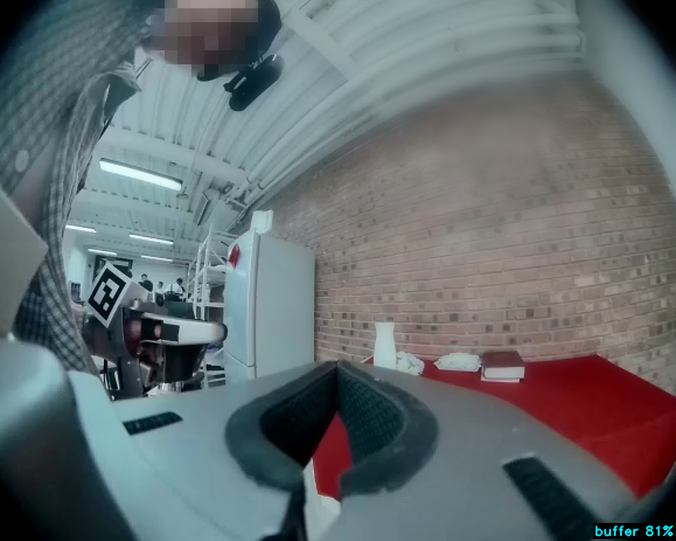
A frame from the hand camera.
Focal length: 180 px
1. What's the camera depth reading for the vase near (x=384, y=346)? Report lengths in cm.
63.2
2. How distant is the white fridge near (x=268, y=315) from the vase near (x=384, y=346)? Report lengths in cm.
73.3
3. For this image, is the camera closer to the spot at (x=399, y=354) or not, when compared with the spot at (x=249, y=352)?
yep
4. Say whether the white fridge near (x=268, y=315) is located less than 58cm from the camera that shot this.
nope
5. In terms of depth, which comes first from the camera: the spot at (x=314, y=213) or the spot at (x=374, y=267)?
spot at (x=374, y=267)
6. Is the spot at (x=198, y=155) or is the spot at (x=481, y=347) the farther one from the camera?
spot at (x=198, y=155)
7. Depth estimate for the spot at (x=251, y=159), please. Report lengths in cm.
195.3
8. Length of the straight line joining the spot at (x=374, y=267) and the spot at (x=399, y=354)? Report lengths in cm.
59.6
